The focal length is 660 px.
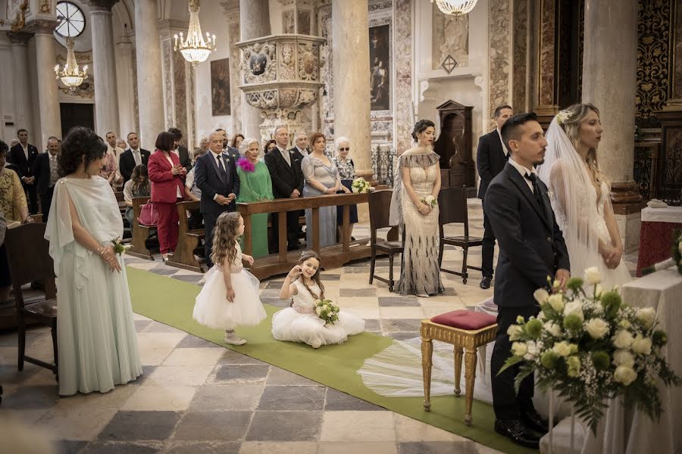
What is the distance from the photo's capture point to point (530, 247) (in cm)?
321

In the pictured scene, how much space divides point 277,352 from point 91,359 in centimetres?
134

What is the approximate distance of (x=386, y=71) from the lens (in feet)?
54.1

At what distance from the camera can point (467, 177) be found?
50.0 ft

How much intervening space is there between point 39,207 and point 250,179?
5.33m

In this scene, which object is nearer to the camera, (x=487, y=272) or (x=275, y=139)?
(x=487, y=272)

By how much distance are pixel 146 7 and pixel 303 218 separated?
7254 millimetres

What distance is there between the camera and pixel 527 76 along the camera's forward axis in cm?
1388

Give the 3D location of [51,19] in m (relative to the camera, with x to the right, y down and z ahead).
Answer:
(-7.87, -5.66, 18.08)

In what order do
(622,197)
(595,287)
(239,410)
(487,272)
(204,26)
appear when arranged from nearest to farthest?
(595,287) < (239,410) < (487,272) < (622,197) < (204,26)

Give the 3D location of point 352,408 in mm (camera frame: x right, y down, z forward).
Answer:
(69, 1064, 3895)

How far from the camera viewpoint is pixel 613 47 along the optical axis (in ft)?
26.0

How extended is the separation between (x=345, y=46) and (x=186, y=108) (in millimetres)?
12198

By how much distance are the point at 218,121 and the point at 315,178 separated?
12601mm

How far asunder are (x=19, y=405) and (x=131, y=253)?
5410 mm

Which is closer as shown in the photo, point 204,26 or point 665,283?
point 665,283

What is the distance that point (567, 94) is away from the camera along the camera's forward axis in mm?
14328

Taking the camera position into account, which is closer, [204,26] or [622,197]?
[622,197]

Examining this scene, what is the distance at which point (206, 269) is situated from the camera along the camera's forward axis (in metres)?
8.08

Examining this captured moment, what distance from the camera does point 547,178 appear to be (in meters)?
3.85

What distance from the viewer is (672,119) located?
12.3 m

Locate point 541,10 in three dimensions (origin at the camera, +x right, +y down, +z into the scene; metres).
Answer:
(4.05, -4.39, 13.42)

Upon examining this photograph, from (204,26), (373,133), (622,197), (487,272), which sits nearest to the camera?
(487,272)
